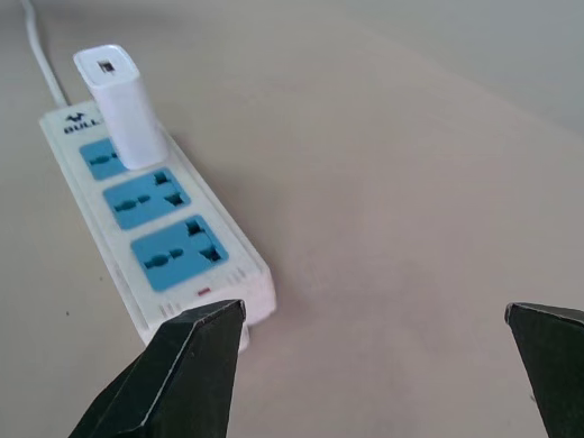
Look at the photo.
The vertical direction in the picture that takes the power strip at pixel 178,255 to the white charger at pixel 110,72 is up.
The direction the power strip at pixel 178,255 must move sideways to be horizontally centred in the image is right.
